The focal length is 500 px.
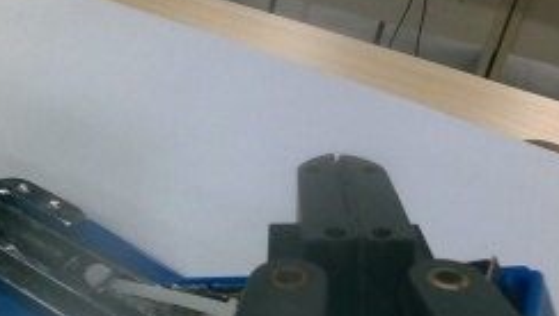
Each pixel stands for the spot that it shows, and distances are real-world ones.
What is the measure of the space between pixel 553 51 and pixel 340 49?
1110 millimetres

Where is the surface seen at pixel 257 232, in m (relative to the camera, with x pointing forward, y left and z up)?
(0.214, 0.009, -0.032)

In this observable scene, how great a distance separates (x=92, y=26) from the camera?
352 millimetres

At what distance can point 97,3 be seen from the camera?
380 millimetres

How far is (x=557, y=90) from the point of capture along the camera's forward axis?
130.6 cm

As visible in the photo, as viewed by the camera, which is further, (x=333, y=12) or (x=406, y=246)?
(x=333, y=12)

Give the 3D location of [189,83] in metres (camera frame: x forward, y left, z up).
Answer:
(0.302, 0.054, 0.045)

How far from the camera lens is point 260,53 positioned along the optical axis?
335 millimetres

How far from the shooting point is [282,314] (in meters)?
0.061

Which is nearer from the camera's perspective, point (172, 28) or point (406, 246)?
point (406, 246)

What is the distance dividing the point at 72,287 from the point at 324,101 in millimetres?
179

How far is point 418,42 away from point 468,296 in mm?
1422

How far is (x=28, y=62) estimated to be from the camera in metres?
0.309

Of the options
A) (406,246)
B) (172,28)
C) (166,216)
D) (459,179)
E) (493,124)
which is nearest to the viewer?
(406,246)

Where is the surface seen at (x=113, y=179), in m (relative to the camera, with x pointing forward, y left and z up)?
(0.234, 0.077, -0.010)

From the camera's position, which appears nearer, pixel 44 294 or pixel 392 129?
pixel 44 294

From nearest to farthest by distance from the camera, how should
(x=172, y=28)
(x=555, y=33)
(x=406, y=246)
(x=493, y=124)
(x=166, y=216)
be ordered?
1. (x=406, y=246)
2. (x=166, y=216)
3. (x=493, y=124)
4. (x=172, y=28)
5. (x=555, y=33)

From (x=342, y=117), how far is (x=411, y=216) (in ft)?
0.261

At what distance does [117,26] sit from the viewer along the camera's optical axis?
0.354 metres

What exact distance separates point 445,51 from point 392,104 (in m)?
1.206

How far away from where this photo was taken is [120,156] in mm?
246

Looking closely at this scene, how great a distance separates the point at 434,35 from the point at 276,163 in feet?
4.150

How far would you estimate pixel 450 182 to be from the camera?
24.5 centimetres
